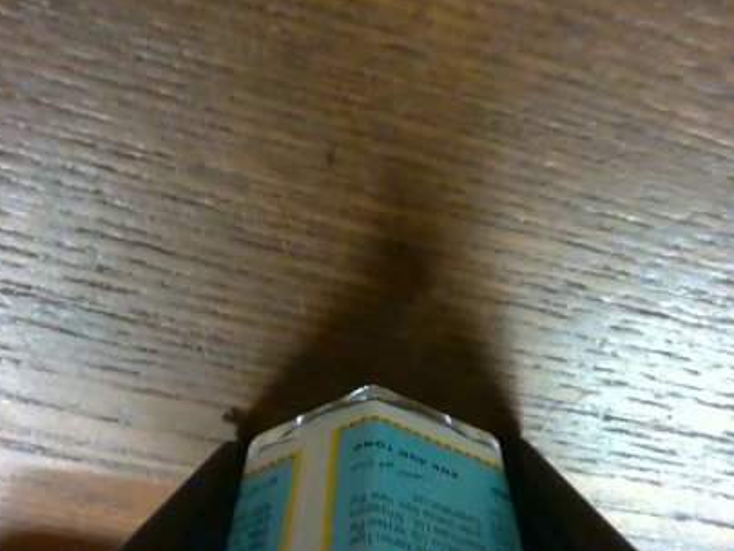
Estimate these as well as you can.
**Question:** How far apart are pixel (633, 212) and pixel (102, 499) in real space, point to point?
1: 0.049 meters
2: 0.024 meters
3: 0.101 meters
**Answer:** 3

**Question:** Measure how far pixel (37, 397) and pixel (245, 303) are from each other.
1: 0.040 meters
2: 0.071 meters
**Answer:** 1

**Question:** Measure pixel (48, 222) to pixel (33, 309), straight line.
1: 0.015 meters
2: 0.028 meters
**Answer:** 1

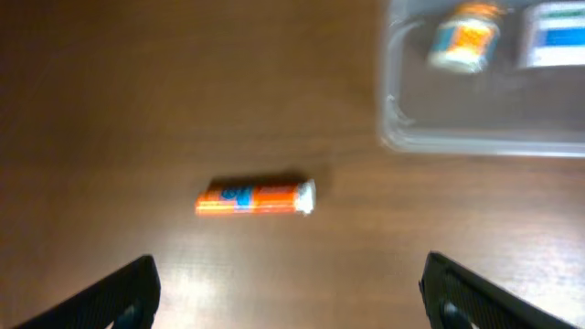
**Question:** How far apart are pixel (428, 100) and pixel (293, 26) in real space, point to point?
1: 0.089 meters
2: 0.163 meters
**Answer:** 2

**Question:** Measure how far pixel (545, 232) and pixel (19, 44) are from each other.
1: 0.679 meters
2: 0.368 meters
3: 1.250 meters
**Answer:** 1

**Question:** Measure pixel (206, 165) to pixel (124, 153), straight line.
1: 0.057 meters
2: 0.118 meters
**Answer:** 2

